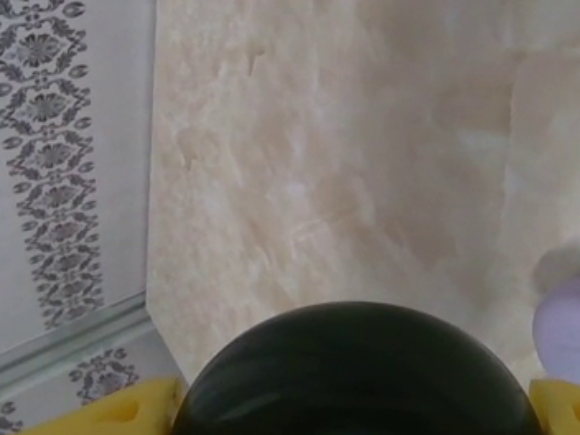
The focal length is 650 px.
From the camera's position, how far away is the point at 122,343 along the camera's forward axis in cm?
85.5

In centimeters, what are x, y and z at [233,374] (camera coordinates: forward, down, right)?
(8.1, 1.9, -0.7)

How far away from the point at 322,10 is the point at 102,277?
1.863ft

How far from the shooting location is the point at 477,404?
0.249 ft

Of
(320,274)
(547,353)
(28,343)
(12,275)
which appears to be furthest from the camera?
(28,343)

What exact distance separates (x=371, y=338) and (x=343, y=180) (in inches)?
9.78

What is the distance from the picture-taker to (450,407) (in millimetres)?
75

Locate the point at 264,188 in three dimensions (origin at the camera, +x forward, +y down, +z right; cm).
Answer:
(40.6, -1.8, -1.5)

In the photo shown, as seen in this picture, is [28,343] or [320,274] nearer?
[320,274]

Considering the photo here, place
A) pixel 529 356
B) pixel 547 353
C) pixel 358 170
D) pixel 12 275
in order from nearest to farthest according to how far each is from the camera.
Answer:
pixel 547 353 < pixel 529 356 < pixel 358 170 < pixel 12 275

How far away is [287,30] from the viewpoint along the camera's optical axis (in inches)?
12.48

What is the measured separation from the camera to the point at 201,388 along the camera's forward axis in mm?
84

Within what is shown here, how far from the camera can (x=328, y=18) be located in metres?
0.28

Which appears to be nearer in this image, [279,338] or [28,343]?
[279,338]

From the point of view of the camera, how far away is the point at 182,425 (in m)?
0.09

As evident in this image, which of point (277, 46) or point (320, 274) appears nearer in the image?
point (277, 46)

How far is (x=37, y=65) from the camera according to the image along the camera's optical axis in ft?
1.59

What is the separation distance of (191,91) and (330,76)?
17.0 centimetres

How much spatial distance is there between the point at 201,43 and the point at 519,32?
0.810 ft

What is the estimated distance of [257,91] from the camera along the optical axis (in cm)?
36.6

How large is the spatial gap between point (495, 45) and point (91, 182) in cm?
48.8

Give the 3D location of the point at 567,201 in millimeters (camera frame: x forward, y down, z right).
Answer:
(210, -5, 93)

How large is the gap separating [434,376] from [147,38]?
474 mm
